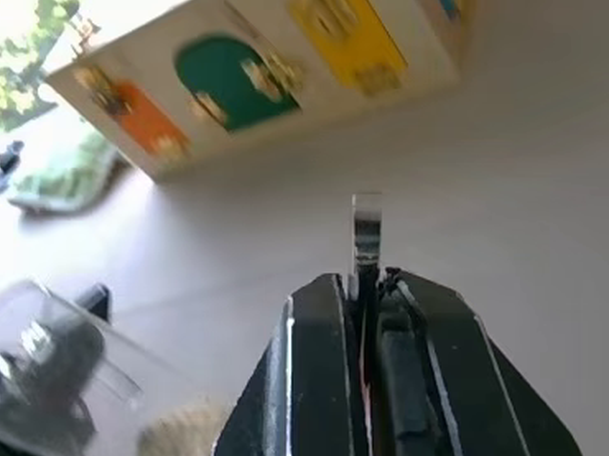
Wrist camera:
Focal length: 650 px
What distance separates point x=382, y=335 from point x=364, y=68, in cm? Answer in a sentence.
Answer: It's about 35.9 centimeters.
Check which of point x=38, y=402 and point x=252, y=142 is farther from the camera. Answer in a sentence.
Answer: My answer is point x=252, y=142.
Which lies at a shorter distance from the camera: point x=99, y=191 or point x=382, y=335? Answer in a sentence.
Answer: Point x=382, y=335 is nearer.
How far from the camera would you say point x=364, y=68 is, in cm? Tell me briefly.
Answer: Approximately 41.7 centimeters.
What distance is point x=213, y=4 from the camera at, in cm? Tell me briefly.
Answer: 40.0 centimeters, roughly.
How far does point x=331, y=22 lie from the point of view of this shot, in cm? Tell me briefly.
Answer: 39.1 centimeters, roughly.
Work out how far point x=213, y=4 is from point x=331, y=22. Use cm. Tell me briefly.
Answer: About 7.3 centimeters, straight-line.
